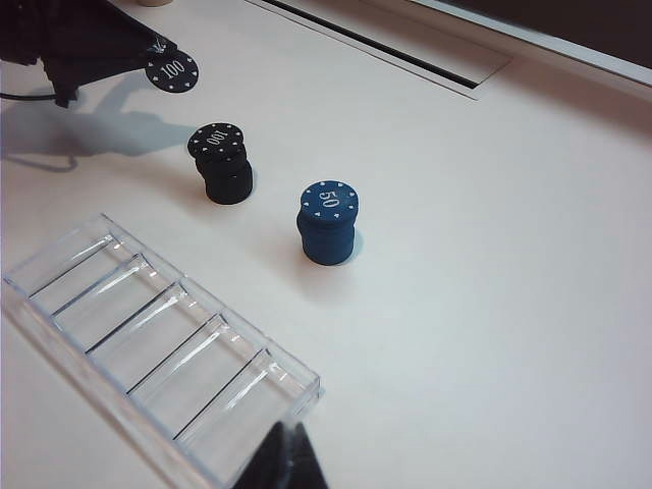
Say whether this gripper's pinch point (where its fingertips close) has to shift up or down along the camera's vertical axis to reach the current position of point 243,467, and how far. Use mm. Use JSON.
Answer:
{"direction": "down", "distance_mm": 84}

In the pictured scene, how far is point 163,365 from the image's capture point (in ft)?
0.950

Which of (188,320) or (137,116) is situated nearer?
(188,320)

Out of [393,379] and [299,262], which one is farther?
[299,262]

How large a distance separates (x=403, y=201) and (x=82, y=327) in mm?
257

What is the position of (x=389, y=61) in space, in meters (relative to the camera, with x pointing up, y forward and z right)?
(0.212, 0.542, 0.067)

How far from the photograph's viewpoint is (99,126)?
453 mm

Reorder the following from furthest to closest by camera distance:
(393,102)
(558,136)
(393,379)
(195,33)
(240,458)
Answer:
(195,33) → (393,102) → (558,136) → (393,379) → (240,458)

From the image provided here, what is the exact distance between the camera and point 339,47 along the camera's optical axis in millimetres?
564

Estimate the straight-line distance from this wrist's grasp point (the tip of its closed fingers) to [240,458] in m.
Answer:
0.182

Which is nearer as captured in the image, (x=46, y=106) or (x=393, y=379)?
(x=393, y=379)

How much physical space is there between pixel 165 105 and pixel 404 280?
314 mm

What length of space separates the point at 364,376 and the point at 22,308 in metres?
0.235

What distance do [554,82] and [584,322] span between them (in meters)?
0.316

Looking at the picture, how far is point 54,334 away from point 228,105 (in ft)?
0.912

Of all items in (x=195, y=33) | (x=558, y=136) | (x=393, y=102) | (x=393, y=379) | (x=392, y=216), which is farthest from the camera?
(x=195, y=33)

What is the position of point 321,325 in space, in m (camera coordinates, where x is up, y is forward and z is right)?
(-0.055, 0.310, -0.007)

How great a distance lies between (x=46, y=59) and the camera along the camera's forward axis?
0.337 metres

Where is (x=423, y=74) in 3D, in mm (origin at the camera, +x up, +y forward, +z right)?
(190, 524, 103)

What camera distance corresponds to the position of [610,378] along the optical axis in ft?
0.944

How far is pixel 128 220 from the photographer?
1.219ft

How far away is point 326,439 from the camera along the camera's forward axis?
0.262 m

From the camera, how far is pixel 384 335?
0.305 meters

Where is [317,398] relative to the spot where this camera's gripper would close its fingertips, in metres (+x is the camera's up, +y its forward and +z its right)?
(-0.056, 0.181, 0.000)

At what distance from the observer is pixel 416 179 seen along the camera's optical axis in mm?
407

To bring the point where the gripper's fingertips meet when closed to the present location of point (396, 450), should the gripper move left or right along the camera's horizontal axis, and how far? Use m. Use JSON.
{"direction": "right", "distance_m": 0.045}

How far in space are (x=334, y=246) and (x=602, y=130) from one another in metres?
0.316
